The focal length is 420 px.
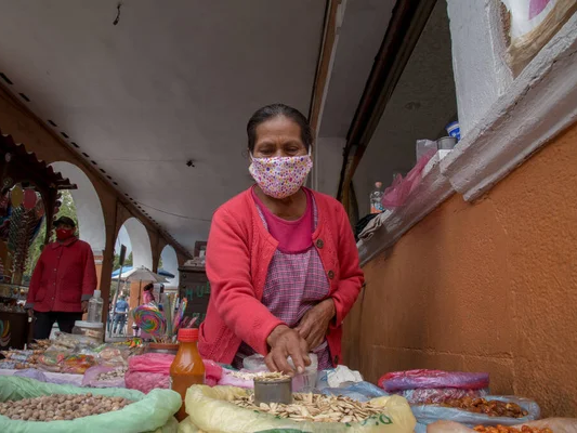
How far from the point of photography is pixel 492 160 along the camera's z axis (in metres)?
1.19

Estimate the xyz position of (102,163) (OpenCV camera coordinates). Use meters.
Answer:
(-3.87, -1.09, 8.67)

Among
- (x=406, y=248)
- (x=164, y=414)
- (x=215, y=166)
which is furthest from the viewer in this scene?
(x=215, y=166)

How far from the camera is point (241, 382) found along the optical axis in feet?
3.84

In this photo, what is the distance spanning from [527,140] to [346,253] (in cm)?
82

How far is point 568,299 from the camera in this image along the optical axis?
3.01 ft

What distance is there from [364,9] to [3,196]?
4758mm

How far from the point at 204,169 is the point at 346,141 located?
15.0 feet

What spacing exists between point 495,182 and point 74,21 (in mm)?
4963

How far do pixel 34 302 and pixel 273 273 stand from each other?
466 cm

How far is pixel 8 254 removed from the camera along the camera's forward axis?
532 cm

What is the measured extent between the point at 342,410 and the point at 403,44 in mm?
2963

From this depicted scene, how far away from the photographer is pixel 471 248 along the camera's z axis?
139cm

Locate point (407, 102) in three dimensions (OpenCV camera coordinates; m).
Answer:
(0.99, -0.95, 3.55)

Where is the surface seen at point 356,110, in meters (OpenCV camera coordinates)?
(0.68, -1.06, 4.24)

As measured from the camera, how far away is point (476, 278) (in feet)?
4.40

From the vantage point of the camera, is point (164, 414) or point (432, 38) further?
point (432, 38)

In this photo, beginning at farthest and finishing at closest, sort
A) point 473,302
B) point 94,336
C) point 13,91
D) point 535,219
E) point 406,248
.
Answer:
point 13,91 > point 94,336 > point 406,248 > point 473,302 > point 535,219

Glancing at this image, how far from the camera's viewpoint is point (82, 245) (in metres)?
5.24

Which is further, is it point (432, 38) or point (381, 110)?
point (381, 110)

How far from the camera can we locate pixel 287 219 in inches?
64.9

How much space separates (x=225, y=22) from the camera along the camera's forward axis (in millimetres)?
4661

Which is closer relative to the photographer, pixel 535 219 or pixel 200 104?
pixel 535 219
